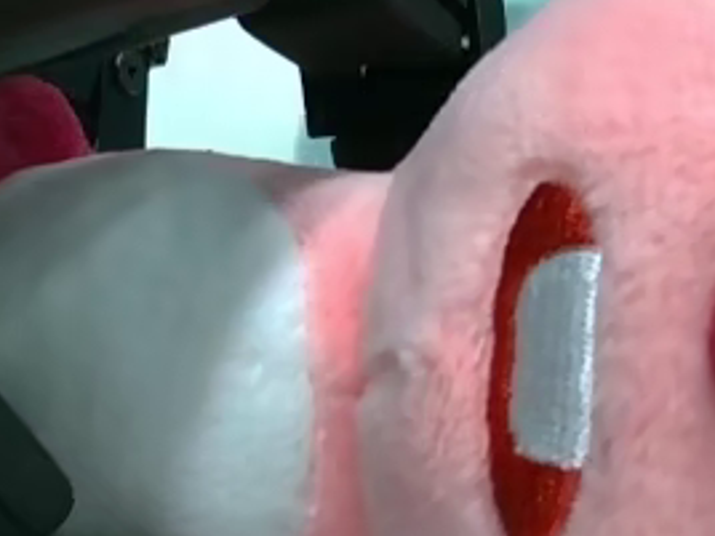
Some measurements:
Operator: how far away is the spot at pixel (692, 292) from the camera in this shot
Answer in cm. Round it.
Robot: Approx. 7 cm.
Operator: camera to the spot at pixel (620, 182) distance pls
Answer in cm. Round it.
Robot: Approx. 7 cm.
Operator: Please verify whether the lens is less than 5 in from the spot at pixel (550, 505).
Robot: Yes.
